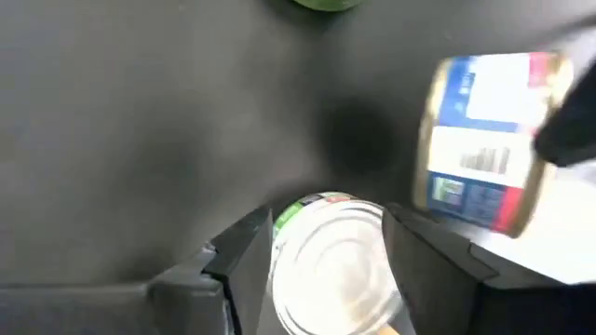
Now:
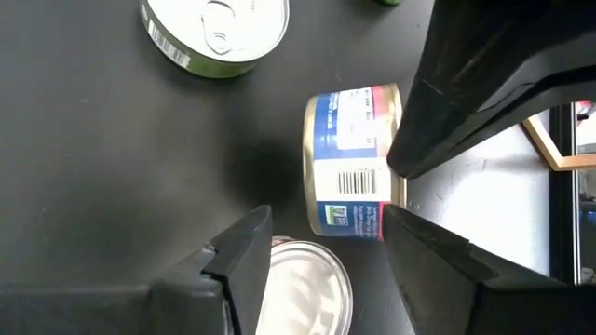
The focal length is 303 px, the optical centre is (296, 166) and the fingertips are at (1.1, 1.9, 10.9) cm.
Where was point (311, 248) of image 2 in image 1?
[378, 213]
